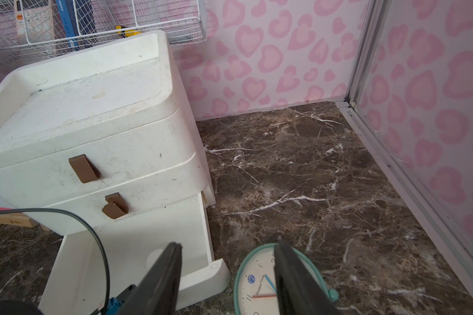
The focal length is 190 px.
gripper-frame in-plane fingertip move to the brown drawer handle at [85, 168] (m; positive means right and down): [-0.17, 0.05]
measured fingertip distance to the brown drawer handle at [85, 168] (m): 0.23
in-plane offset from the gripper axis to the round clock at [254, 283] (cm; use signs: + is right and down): [4, 20]
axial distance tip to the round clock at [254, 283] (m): 0.10
